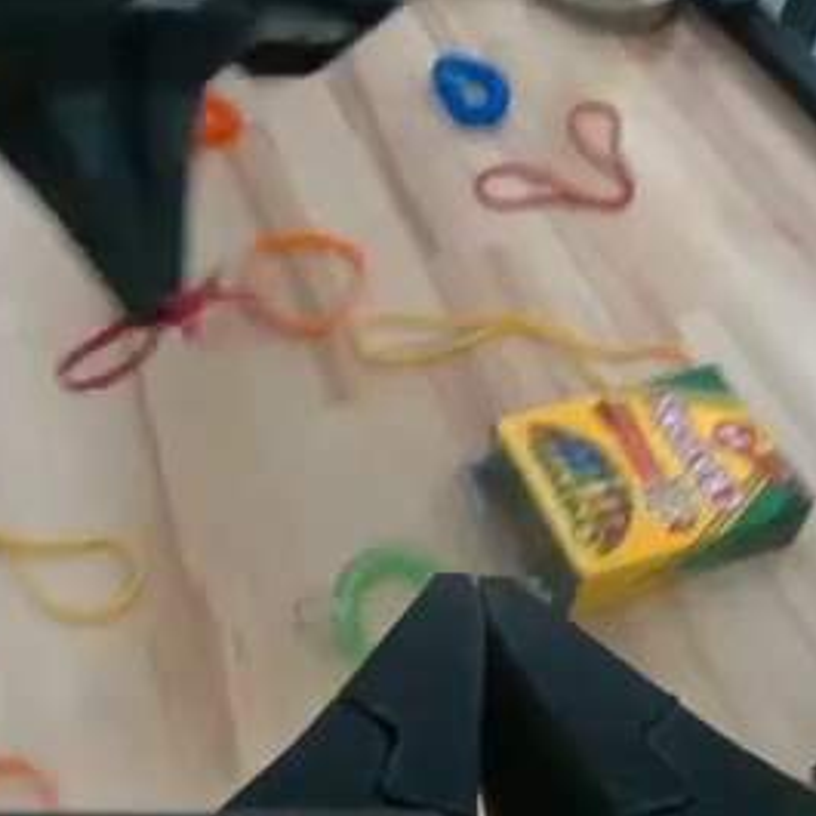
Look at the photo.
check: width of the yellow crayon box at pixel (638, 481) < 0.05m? no
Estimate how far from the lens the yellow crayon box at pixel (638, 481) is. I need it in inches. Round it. Estimated at 14in.
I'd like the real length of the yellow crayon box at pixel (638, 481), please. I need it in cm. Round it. Maybe 10cm.
